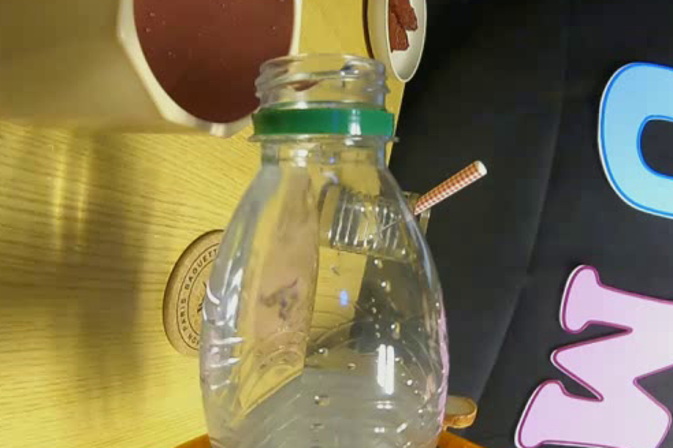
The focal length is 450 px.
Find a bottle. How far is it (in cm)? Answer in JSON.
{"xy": [326, 343], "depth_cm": 9.2}
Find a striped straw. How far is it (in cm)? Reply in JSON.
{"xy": [452, 186], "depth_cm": 34.7}
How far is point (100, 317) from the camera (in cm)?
20.5
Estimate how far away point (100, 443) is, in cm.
20.9
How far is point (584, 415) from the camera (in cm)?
59.9
